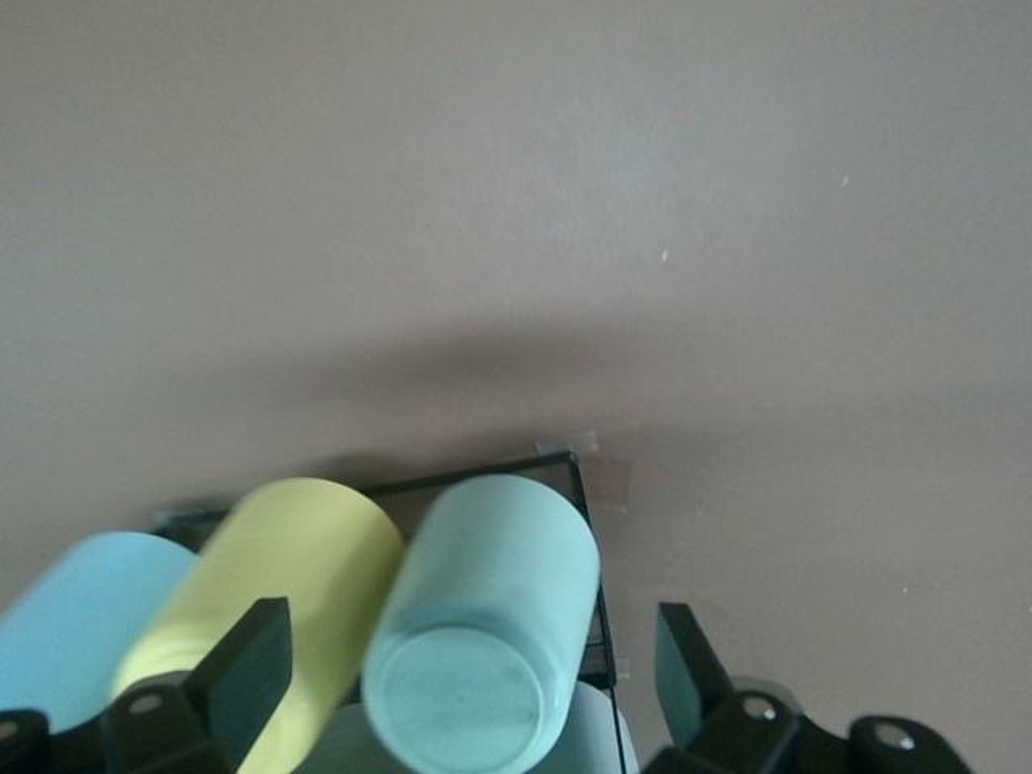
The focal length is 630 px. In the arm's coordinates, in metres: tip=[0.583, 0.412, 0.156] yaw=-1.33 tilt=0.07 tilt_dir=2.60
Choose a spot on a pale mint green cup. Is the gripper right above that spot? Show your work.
Pale mint green cup: at (474, 652)
Going straight down, the gripper lands at: (486, 579)
Error right in the picture ≈ -0.003 m
Error up in the picture ≈ -0.016 m
Picture right, in the arm's axes = (cos(yaw), sin(yaw)) = (cos(-1.33), sin(-1.33)) = (0.238, -0.971)
Picture up, in the arm's axes = (-sin(yaw), cos(yaw)) = (0.971, 0.238)
Move = error right × picture right + error up × picture up = -0.003 × (0.238, -0.971) + (-0.016) × (0.971, 0.238) = (-0.016, -0.001) m
Target = tip + move = (0.583, 0.412) + (-0.016, -0.001) = (0.567, 0.411) m
Length of the move = √((-0.016)² + (-0.001)²) = 0.016 m
Lined up (within 0.02 m)? 0.016 < 0.02, so yes
